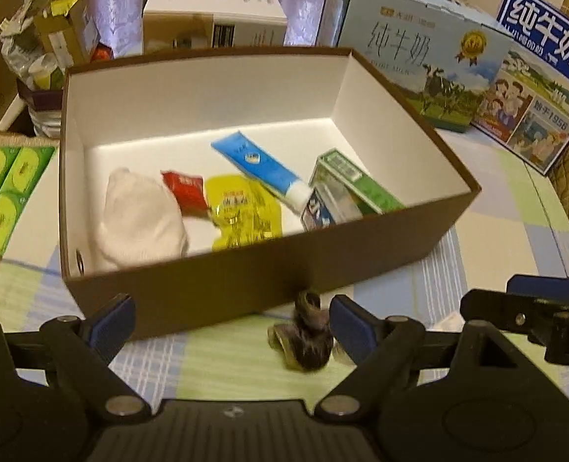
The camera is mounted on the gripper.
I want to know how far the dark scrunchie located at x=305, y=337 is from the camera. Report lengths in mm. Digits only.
273
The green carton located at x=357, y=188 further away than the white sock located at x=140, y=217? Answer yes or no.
Yes
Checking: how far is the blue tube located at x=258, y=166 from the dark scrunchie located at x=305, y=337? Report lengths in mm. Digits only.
193
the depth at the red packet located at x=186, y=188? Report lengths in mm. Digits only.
330
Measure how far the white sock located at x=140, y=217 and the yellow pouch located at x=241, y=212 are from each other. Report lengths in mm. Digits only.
96
